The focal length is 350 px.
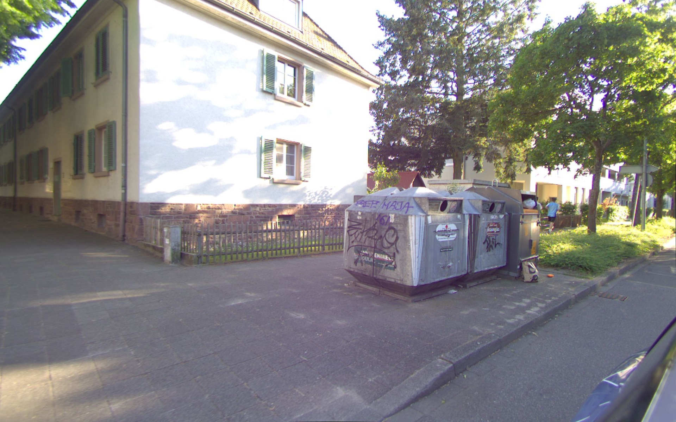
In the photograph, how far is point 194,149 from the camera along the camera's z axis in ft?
32.6

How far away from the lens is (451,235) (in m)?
5.31

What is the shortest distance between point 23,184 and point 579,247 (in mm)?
26135

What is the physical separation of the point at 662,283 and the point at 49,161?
2127cm

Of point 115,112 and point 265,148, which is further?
point 265,148

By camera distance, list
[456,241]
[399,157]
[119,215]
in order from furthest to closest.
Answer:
[399,157] > [119,215] > [456,241]

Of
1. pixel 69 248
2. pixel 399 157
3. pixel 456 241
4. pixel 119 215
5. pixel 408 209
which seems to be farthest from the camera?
pixel 399 157

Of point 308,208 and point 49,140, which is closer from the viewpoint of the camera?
point 308,208

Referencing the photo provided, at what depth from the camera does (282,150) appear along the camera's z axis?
12.6 metres

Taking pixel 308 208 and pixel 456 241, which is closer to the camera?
pixel 456 241

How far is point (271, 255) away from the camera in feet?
27.9

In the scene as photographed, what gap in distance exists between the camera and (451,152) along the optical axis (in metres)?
27.4

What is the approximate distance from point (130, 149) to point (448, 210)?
27.1 ft

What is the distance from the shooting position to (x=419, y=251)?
4.85 metres

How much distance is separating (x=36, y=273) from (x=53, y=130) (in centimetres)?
1227

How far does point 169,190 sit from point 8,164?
22.0 metres

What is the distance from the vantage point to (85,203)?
462 inches

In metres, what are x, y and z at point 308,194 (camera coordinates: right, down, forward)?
(-0.95, -0.45, 13.46)

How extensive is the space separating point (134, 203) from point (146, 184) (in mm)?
578

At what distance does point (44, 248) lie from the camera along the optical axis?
7833 mm

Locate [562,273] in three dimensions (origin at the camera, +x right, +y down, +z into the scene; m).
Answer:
(4.84, 1.36, 7.38)

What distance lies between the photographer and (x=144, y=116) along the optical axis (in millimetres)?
8923

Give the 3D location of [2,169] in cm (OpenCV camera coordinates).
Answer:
(-2389, -263, 2524)
